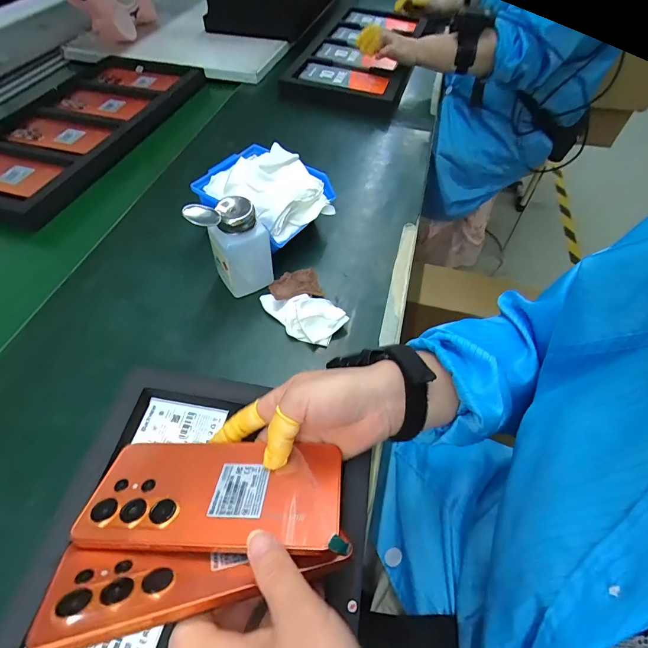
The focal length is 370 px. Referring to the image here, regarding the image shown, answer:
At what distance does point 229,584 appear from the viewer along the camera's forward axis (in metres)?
0.21

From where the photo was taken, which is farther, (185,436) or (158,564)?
(185,436)

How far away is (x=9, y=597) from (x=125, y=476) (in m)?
0.11

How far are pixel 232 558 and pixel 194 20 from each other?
1.15 meters

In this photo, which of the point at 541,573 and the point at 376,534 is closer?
the point at 541,573

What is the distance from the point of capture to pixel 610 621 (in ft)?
0.49

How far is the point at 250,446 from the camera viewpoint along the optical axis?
0.28 metres

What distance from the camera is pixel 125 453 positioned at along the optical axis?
0.28m

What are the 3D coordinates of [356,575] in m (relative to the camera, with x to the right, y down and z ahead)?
(0.022, 0.171, 0.251)

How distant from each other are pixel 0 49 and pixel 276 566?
4.590 feet

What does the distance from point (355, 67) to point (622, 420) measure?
902 millimetres

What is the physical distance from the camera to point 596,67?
81.8 centimetres

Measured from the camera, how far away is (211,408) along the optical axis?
0.33 m

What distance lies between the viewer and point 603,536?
16.9 centimetres

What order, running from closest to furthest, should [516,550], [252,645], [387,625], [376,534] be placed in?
[252,645], [516,550], [387,625], [376,534]

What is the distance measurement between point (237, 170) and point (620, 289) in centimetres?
38.9

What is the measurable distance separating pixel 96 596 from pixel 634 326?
1.092 feet

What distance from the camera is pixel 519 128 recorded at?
0.92m

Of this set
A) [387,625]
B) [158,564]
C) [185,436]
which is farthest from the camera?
[387,625]

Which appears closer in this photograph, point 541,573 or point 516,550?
point 541,573

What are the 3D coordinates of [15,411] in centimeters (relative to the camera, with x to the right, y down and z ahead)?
(-27.6, 7.8, 33.1)

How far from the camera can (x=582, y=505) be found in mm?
183

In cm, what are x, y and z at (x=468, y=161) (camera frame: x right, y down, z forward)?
(39.9, -44.8, 102.0)
